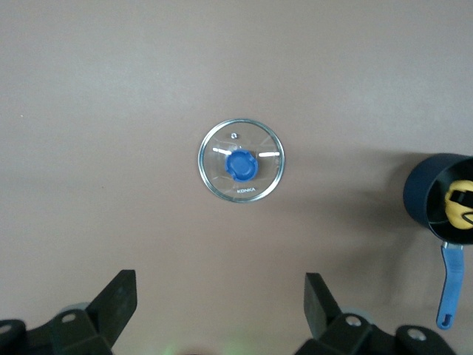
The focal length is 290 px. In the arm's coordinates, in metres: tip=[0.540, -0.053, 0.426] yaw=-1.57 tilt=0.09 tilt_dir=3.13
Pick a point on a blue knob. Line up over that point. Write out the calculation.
Blue knob: at (240, 163)
Spot straight below the gripper: (233, 179)
Gap right in the image ≈ 0.013 m
Gap up in the image ≈ 0.032 m
Image right, in the arm's axes = (cos(yaw), sin(yaw)) = (cos(-1.57), sin(-1.57)) = (0.001, -1.000)
Image up, in the arm's axes = (-sin(yaw), cos(yaw)) = (1.000, 0.001)
Move = gap right × image right + gap up × image up = 0.013 × (0.001, -1.000) + 0.032 × (1.000, 0.001) = (0.032, -0.013) m
New position = tip + move = (0.540, -0.053) + (0.032, -0.013) = (0.572, -0.066) m
Length of the move = √(0.032² + (-0.013)²) = 0.035 m
Lined up before moving (within 0.02 m)? 0.035 ≥ 0.02, so no
